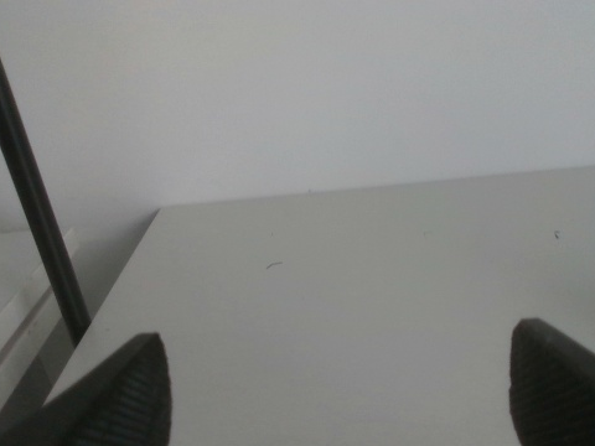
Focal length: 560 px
**the dark pole less than 320 millimeters from the end effector fingertips
A) No B) Yes**
A

